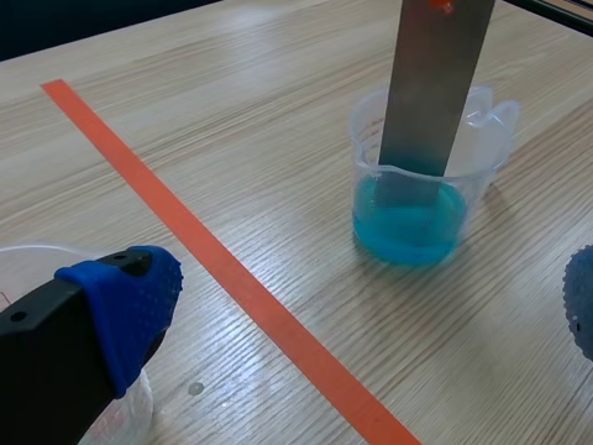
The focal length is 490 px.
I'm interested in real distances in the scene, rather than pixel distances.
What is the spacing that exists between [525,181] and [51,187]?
1.192 feet

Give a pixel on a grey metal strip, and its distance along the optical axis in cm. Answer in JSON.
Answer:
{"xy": [433, 80], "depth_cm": 23.9}

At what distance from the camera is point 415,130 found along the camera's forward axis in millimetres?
262

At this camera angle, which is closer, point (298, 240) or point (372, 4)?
point (298, 240)

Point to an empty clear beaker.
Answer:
(17, 273)

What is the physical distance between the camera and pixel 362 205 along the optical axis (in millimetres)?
304

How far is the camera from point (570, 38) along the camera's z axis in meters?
0.55

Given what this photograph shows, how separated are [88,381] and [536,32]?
631mm

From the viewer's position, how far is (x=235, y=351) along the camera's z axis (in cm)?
27.6

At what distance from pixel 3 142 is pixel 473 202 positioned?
365mm

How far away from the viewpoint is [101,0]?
1.835 ft

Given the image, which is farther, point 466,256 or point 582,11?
point 582,11

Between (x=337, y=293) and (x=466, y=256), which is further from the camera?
(x=466, y=256)

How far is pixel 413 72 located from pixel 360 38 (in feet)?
1.08

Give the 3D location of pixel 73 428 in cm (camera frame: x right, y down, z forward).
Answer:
(-3.7, 3.5, 8.2)

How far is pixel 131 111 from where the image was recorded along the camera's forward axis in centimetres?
43.9

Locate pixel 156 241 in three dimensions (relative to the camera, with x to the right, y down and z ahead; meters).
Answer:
(-0.094, 0.013, 0.334)

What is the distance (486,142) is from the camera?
11.70 inches

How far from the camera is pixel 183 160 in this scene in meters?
0.39
